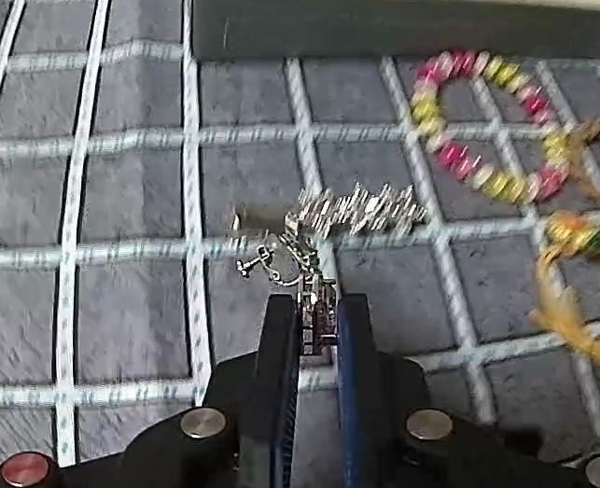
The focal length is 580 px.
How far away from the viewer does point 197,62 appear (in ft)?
0.683

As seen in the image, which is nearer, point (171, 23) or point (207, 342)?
point (207, 342)

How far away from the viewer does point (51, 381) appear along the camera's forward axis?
0.147 meters

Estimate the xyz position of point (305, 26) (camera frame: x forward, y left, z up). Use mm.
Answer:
(200, -2, 79)

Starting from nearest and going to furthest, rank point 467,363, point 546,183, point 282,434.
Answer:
1. point 282,434
2. point 467,363
3. point 546,183

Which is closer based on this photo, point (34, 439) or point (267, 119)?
point (34, 439)

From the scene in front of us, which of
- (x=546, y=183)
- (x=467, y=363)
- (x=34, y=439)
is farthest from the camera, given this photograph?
(x=546, y=183)

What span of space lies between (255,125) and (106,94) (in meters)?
0.056

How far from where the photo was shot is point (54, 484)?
0.066m

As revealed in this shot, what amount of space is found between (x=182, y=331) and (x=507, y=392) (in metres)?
0.097

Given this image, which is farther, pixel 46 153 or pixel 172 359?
pixel 46 153

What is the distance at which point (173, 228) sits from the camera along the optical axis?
174 mm

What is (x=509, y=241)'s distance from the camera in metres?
0.190

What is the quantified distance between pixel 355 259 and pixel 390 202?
2.6cm

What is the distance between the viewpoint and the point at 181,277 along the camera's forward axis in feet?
0.548

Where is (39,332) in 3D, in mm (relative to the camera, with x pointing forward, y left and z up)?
(152, 74, -27)

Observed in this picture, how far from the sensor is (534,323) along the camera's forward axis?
17.6 centimetres

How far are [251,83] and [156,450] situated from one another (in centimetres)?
16.0

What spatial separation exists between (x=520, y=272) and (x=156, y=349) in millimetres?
119

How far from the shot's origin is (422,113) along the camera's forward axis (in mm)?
207

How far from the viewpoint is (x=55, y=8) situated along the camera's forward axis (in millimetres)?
214

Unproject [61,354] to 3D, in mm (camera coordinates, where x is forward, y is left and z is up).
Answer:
(151, 67, -32)

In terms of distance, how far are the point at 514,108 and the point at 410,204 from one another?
0.244 feet
